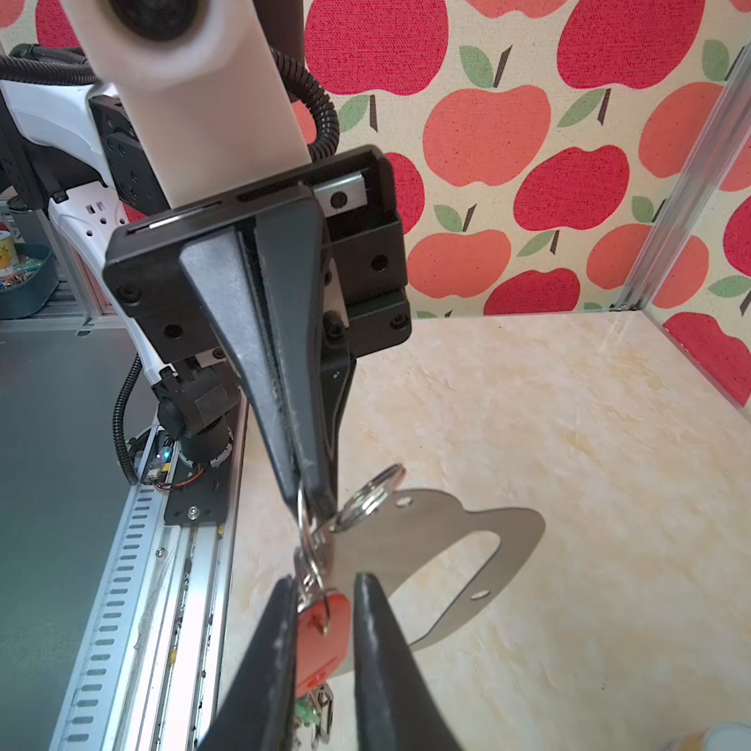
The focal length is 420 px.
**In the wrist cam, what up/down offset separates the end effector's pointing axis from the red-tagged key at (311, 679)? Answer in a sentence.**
Looking through the wrist camera, the vertical separation between the gripper's forward line and the red-tagged key at (311, 679) is 1.3 inches down.

